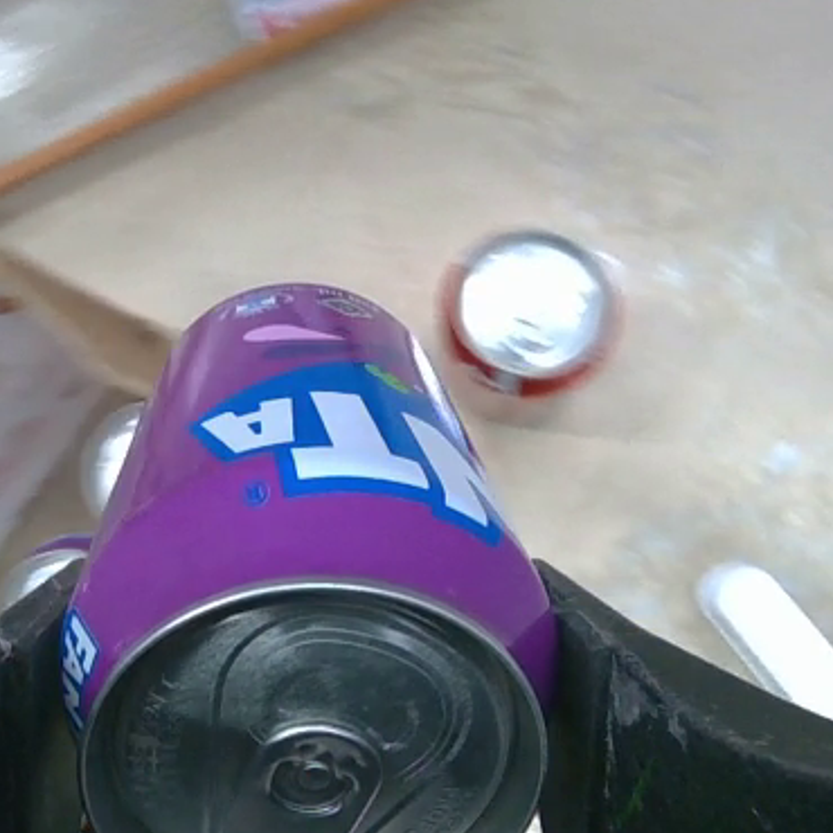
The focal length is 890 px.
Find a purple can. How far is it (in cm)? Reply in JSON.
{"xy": [309, 633], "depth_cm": 9.6}
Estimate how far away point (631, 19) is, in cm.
43.3
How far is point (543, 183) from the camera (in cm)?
43.5
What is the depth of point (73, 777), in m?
0.125
